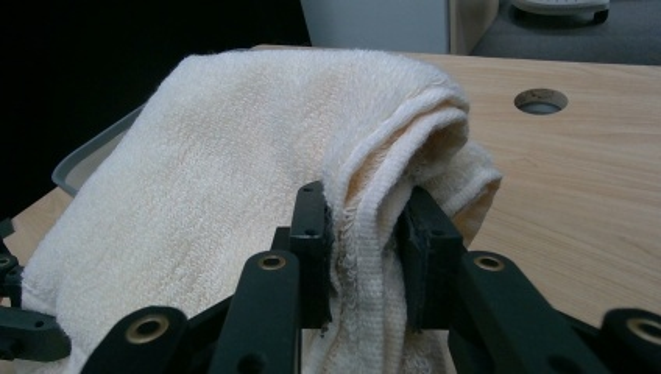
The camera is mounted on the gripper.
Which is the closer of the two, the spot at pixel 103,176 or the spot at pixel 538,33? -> The spot at pixel 103,176.
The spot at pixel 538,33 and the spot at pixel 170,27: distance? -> 153.0 centimetres.
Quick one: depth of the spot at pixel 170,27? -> 112.4 centimetres.
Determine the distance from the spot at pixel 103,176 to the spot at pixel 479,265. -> 12.9 centimetres.
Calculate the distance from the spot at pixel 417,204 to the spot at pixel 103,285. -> 9.2 centimetres.
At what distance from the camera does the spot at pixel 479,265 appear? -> 6.8 centimetres.
